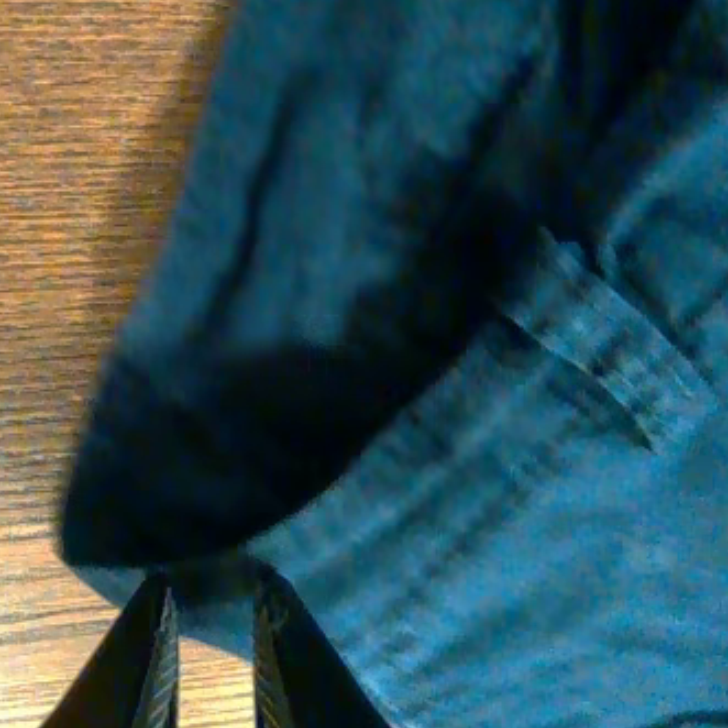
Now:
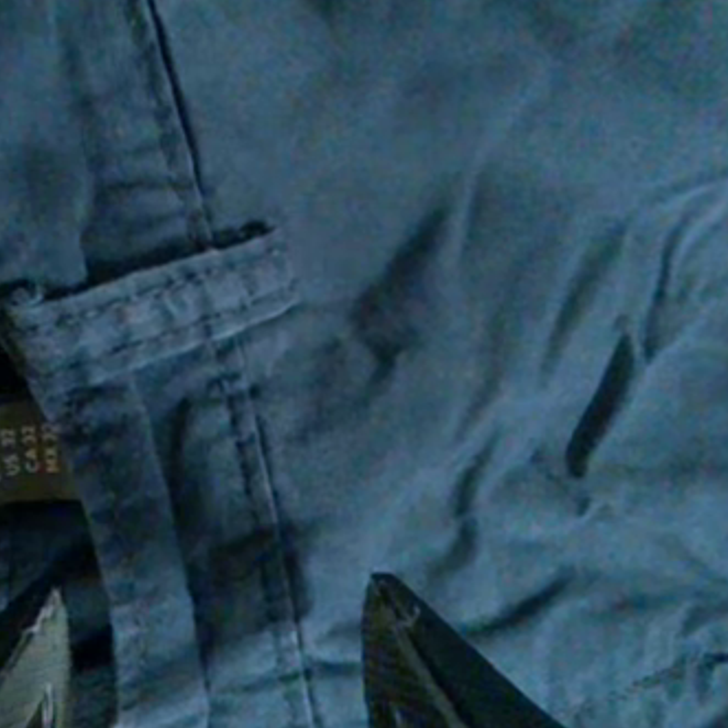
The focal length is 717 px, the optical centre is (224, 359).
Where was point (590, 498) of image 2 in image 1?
out of view
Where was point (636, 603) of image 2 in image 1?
out of view
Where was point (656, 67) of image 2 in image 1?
out of view
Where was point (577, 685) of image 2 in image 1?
out of view
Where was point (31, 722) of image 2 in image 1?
on the gripper
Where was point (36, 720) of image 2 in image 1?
on the gripper
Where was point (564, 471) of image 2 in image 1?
out of view
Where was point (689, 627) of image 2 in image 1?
out of view
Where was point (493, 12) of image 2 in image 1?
out of view
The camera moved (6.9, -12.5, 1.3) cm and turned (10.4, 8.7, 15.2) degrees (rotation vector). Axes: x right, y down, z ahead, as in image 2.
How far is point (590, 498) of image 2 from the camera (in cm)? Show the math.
Same point in image 1: out of view, so can't triangulate
Depth ~ 13.5 cm
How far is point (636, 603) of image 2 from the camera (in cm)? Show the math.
Same point in image 1: out of view, so can't triangulate
Depth ~ 14.1 cm
